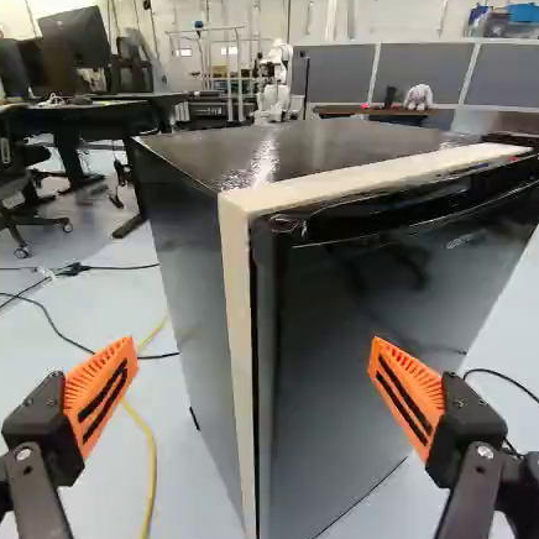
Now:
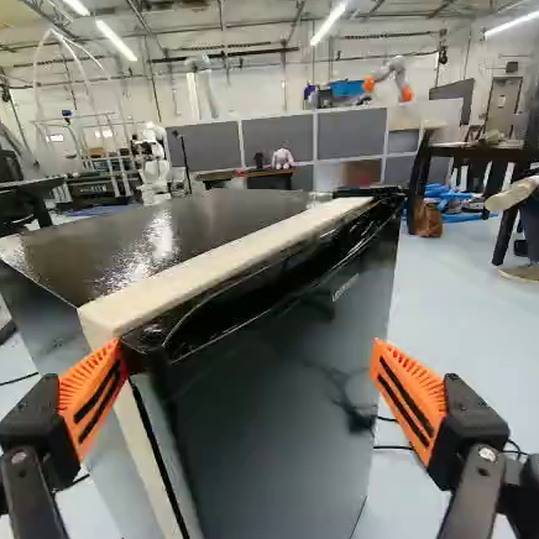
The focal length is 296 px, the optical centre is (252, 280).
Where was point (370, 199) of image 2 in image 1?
[526, 150]
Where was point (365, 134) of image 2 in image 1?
[538, 78]
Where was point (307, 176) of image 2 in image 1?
[443, 122]
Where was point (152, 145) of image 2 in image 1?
[276, 66]
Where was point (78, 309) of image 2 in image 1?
[218, 194]
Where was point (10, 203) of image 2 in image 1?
[143, 113]
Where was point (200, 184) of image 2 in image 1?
[316, 117]
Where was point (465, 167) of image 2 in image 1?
out of view
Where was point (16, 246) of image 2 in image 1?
[162, 143]
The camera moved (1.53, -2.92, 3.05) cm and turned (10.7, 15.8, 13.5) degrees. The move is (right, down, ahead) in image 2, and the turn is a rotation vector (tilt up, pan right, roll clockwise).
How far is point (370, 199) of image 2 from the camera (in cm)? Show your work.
Match in image 1: (526, 150)
Lens distortion: too large to triangulate
Estimated depth: about 43.9 cm
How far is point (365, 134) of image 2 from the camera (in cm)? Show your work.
Match in image 1: (538, 78)
Lens distortion: too large to triangulate
Estimated depth: about 352.6 cm
